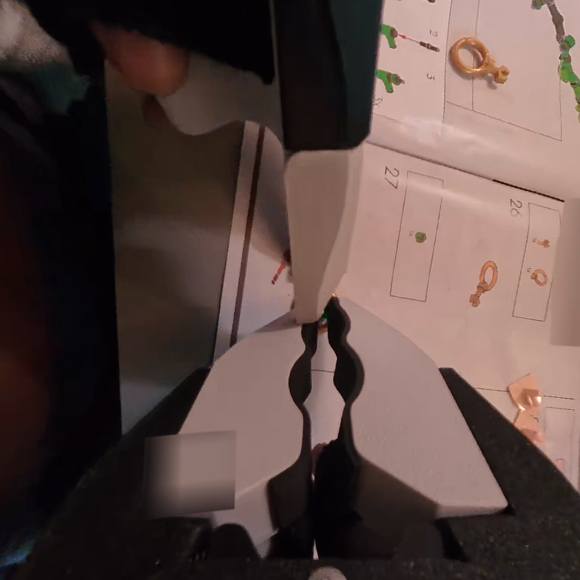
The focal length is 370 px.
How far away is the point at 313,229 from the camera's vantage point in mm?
84

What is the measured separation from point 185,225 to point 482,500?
0.131 meters

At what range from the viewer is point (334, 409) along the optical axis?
0.144 meters

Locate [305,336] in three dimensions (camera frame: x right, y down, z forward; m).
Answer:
(0.005, 0.014, 0.108)

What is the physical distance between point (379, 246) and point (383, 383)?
0.087m

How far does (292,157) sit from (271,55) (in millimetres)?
17

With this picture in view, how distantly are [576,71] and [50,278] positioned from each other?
0.872 feet

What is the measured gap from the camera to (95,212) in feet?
0.483

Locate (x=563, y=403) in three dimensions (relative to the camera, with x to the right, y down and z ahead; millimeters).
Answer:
(135, 55, 161)

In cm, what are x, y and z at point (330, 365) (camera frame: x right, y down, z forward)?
(1.8, 3.2, 14.7)

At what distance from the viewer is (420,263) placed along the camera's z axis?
0.162m

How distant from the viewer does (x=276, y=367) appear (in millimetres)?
93

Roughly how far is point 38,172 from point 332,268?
0.111 m

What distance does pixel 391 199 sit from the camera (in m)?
0.164

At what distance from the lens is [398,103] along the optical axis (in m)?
0.172

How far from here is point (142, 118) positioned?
0.153m

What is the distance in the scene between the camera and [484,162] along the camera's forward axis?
0.579 feet
